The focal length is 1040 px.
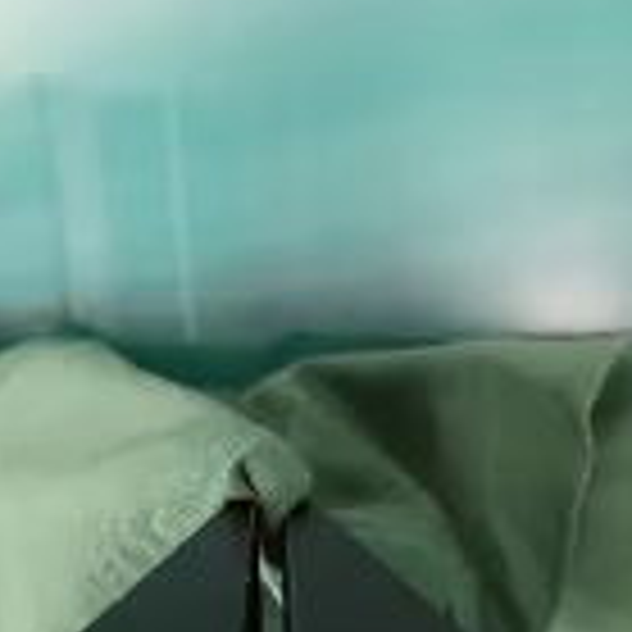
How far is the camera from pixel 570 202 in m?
0.228

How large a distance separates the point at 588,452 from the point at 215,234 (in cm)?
11.9

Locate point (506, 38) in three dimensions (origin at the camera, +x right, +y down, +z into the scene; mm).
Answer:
(41, -61, 235)

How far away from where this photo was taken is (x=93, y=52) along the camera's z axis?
312 millimetres

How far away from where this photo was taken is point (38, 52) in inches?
12.87

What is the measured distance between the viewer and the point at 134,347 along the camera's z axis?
307mm

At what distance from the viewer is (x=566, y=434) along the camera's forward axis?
0.722 feet

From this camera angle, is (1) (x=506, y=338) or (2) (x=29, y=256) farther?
(2) (x=29, y=256)

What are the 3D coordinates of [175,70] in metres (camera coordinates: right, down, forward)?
(-0.040, -0.069, 0.292)

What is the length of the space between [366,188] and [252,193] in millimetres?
37

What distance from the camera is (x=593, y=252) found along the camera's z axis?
0.742 ft

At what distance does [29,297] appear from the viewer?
1.099 feet

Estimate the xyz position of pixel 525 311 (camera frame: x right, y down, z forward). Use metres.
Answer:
(0.046, -0.001, 0.236)

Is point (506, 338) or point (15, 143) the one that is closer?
point (506, 338)

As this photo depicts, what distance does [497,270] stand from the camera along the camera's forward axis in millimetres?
238

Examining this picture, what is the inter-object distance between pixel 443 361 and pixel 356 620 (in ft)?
0.388

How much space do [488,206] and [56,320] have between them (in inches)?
5.98

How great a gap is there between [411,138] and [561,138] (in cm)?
3.6

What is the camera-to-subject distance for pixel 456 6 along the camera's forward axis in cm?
24.2

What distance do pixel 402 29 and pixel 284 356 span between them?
0.284 feet
